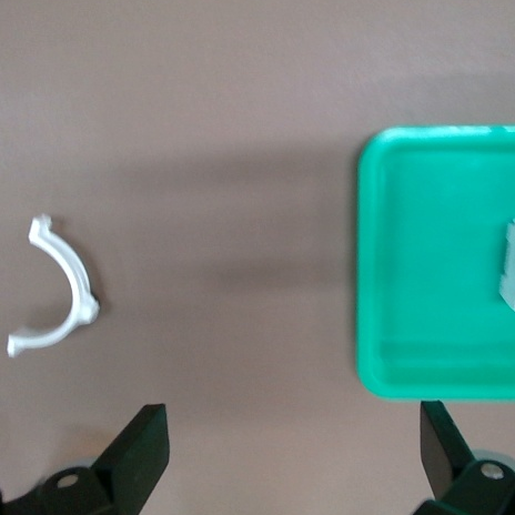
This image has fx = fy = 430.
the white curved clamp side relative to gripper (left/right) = Left
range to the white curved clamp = 0.426 m
